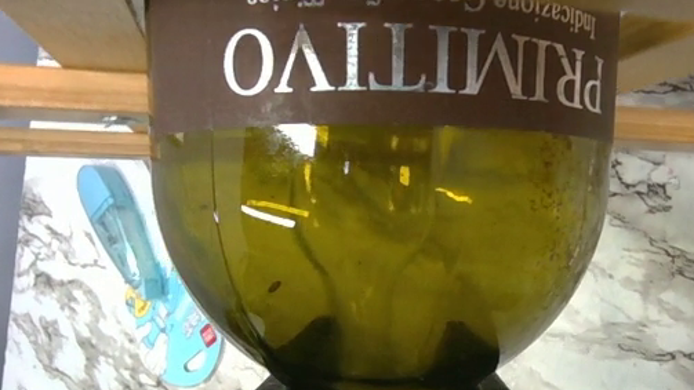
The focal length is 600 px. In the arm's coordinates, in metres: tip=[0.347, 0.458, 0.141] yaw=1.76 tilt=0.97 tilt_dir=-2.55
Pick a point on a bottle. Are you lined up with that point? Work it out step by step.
Bottle: at (384, 113)
Spot straight below the gripper: (545, 318)
Offset right in the picture ~ 0.038 m, after correcting for the viewing angle (in raw pixels, the point is left of the landing spot)
Offset up in the picture ~ 0.042 m
Picture right, in the arm's axes = (cos(yaw), sin(yaw)) = (cos(1.76), sin(1.76)) = (-0.188, 0.982)
Picture up, in the arm's axes = (-sin(yaw), cos(yaw)) = (-0.982, -0.188)
Move = offset right * picture right + offset up * picture up = 0.038 * (-0.188, 0.982) + 0.042 * (-0.982, -0.188) = (-0.048, 0.029) m
New position = tip + move = (0.347, 0.458) + (-0.048, 0.029) = (0.299, 0.487) m
Length of the move = sqrt((-0.048)**2 + 0.029**2) = 0.056 m
Lined up (within 0.02 m)? 0.056 >= 0.02, so no
